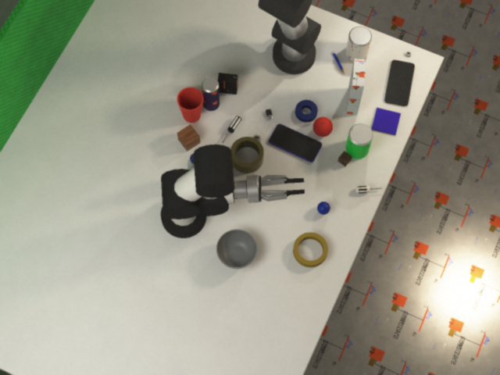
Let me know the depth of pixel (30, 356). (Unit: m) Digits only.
2.76

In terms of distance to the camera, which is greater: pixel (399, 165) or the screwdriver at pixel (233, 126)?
pixel (399, 165)

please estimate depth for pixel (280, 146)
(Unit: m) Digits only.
3.01

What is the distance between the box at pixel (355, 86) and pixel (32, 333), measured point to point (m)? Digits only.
1.20

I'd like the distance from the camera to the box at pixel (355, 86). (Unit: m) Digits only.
2.89

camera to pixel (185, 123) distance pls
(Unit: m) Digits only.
3.04

